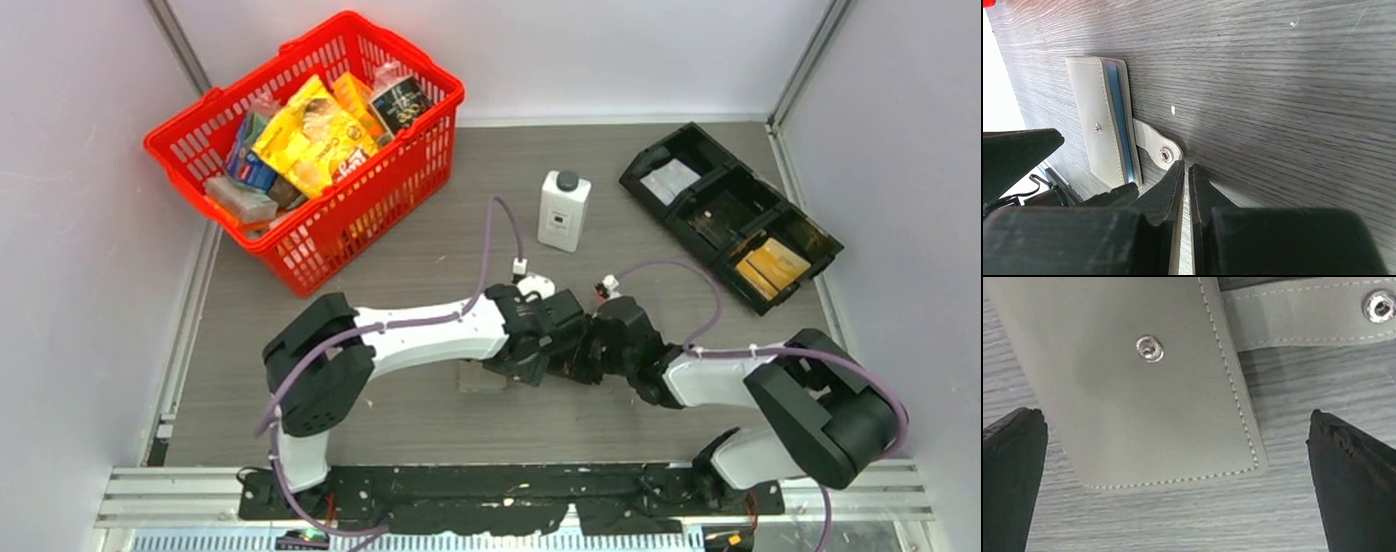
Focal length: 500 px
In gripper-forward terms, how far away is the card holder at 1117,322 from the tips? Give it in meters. 0.024
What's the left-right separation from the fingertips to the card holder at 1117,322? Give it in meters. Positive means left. 0.018
